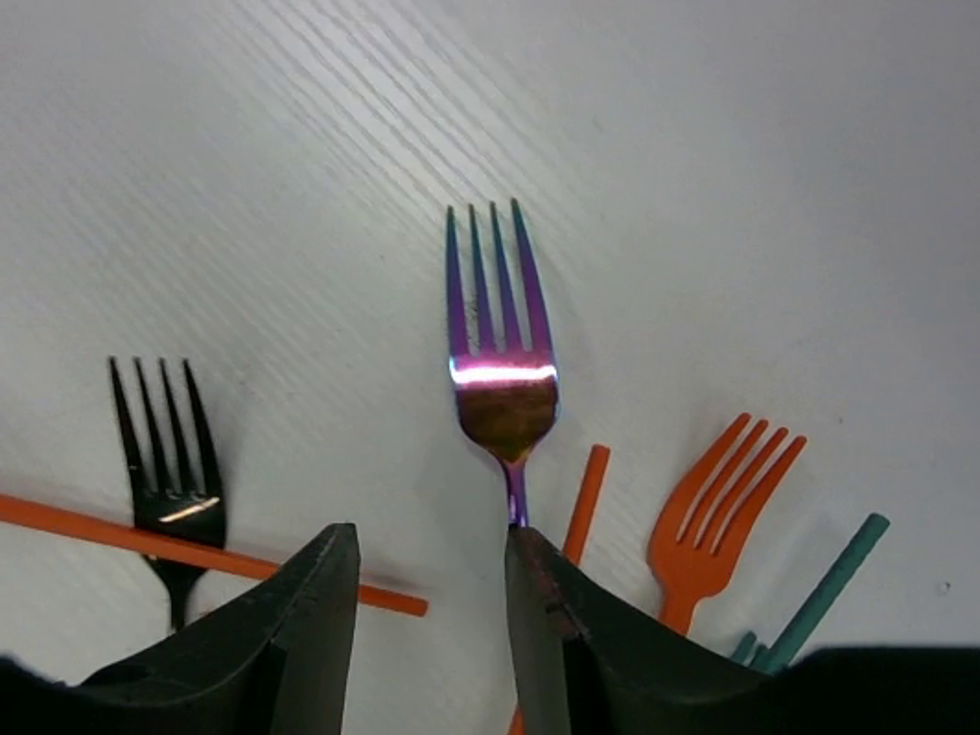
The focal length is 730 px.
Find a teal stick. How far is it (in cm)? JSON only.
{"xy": [809, 616], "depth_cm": 18.7}
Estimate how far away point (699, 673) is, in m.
0.072
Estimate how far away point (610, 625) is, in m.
0.089
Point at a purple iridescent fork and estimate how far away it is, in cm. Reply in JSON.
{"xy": [501, 378], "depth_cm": 17.6}
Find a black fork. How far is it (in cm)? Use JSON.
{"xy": [186, 507], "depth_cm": 18.1}
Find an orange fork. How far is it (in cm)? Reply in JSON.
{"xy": [702, 525], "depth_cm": 18.3}
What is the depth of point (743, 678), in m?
0.073
